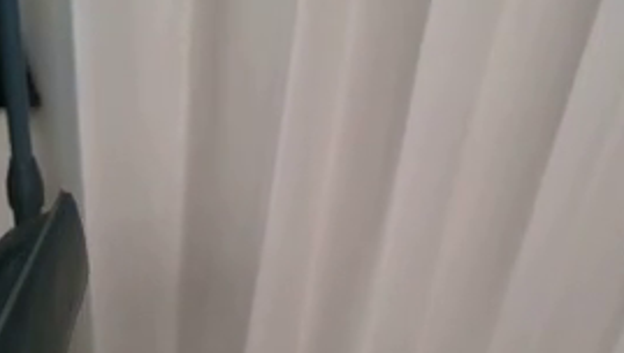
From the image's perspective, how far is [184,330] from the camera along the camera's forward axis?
43.43 inches

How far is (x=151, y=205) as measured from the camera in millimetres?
986

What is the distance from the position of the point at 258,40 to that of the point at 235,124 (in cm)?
11.4

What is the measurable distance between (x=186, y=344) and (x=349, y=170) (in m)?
0.378

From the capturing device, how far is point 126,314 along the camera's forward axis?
42.89 inches

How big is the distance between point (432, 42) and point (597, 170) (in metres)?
0.292

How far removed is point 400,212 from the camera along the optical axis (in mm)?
1012

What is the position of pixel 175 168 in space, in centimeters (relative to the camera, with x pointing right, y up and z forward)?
(-17.4, 0.8, 95.7)

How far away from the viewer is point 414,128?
0.940 m

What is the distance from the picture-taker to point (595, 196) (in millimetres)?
998

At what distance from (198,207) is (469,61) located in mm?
391

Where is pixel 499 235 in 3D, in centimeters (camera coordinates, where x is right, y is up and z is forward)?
(26.0, -8.4, 103.4)

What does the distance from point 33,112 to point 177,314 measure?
360 millimetres

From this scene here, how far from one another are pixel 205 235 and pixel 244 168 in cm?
12.2

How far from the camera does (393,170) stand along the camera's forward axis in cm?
97.5

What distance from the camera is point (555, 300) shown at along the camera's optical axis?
109.9 centimetres

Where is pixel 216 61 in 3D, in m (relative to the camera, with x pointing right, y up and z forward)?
(-0.110, 0.130, 0.881)

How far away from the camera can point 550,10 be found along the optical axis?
0.857 meters
